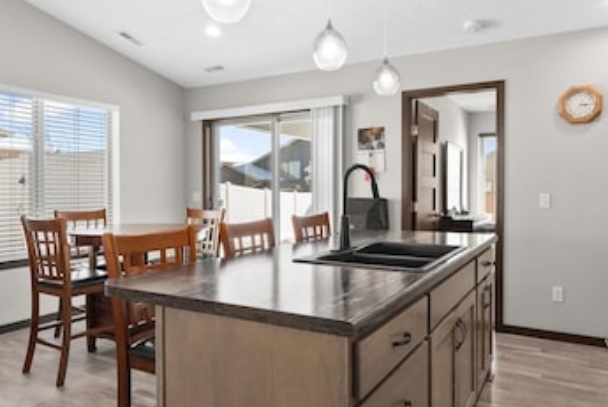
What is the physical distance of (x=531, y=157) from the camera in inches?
154

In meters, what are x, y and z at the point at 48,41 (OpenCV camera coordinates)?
(-2.34, -1.49, 4.42)

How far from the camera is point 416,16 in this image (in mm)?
3713

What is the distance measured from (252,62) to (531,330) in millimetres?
3584

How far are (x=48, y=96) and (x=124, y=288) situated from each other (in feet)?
12.0

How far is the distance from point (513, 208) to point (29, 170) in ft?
14.0

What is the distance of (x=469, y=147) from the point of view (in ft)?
26.4

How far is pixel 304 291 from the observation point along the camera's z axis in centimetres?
144

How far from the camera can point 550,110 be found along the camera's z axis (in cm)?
383

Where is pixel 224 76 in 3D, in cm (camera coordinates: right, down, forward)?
(-89, -144, 541)

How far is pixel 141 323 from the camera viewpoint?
6.64 ft

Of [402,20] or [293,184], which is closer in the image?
[402,20]

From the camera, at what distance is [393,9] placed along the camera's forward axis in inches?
143

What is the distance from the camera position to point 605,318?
3.67m

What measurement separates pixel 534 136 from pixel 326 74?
2.10 m

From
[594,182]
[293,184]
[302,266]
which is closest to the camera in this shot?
[302,266]

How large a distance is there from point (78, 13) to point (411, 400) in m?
4.31

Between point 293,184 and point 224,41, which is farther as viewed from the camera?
point 293,184

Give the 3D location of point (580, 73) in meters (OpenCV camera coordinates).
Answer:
(2.16, -1.02, 3.71)

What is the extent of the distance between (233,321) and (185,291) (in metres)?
0.22

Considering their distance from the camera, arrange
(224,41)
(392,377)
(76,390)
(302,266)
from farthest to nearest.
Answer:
(224,41) > (76,390) > (302,266) > (392,377)

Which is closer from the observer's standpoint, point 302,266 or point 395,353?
point 395,353

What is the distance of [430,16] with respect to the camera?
12.1 feet
